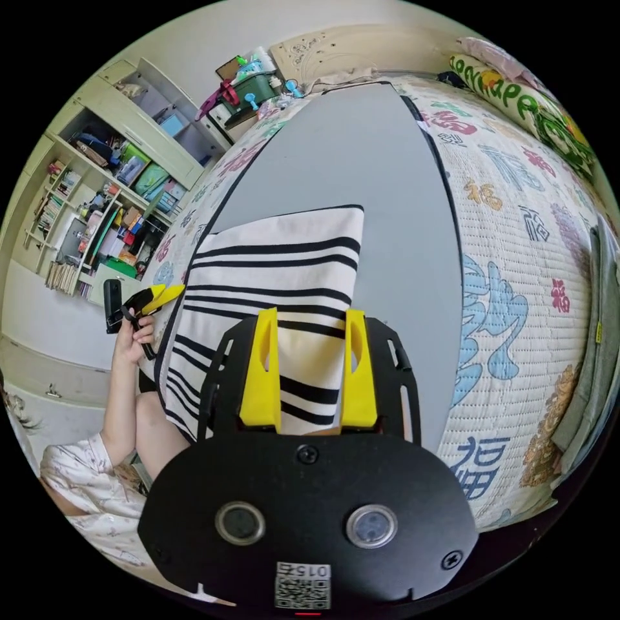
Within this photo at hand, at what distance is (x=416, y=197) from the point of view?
0.25 metres

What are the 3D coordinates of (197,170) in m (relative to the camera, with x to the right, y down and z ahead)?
(-1.948, -2.529, 2.268)

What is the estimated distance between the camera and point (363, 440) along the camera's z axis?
4.7 cm

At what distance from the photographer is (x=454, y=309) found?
178 millimetres

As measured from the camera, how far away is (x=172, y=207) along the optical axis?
2.23 meters

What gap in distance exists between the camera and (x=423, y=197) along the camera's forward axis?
24.0 centimetres

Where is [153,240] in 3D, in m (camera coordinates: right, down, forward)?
(-2.562, -1.199, 2.221)

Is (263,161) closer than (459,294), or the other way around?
(459,294)

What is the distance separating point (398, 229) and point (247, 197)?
458mm

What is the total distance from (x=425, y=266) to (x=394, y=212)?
11.0cm

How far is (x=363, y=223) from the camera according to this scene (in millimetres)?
262

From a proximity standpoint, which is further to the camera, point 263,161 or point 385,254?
point 263,161

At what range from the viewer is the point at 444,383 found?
0.17 m

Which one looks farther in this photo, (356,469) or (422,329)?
(422,329)

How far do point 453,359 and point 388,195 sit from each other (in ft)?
0.94

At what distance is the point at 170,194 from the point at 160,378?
3.35m

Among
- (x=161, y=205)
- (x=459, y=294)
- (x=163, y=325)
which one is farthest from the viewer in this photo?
(x=161, y=205)

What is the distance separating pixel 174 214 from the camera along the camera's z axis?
2.24 m

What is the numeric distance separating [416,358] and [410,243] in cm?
15.6

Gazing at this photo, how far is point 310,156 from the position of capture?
1.364 feet

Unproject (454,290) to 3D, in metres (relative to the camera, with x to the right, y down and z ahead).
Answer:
(0.183, -0.027, 0.182)

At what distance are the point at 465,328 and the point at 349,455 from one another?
0.22 metres

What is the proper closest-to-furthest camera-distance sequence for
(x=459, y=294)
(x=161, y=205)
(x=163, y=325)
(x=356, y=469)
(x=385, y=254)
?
(x=356, y=469)
(x=459, y=294)
(x=385, y=254)
(x=163, y=325)
(x=161, y=205)
